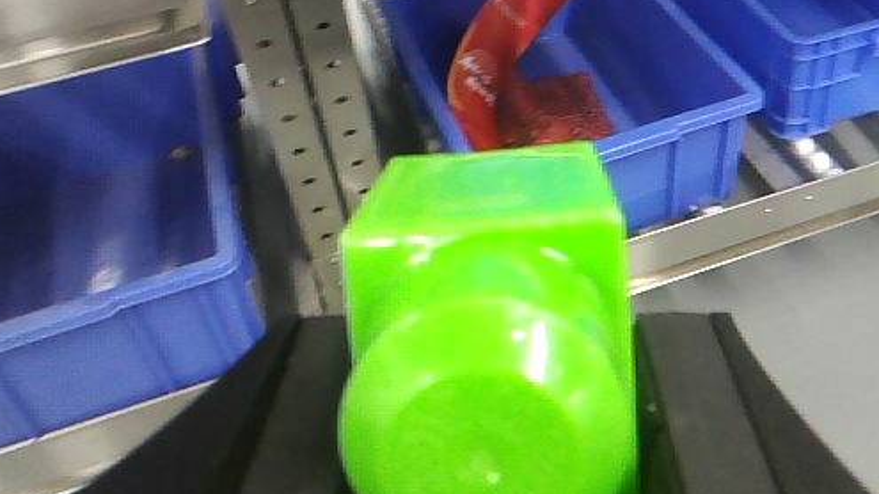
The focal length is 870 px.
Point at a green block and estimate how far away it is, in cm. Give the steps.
Location: (482, 269)
Edge pixels: (350, 372), (634, 363)
Span in the image = √((634 - 350)² + (372 - 363)²) = 284 px
True span ≈ 3.1 cm
Distance from the camera = focal length · true span / span in the image = 870 · 3.1 / 284 = 9.5 cm
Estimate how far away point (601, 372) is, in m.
0.090
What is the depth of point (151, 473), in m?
0.080
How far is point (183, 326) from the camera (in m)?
0.915
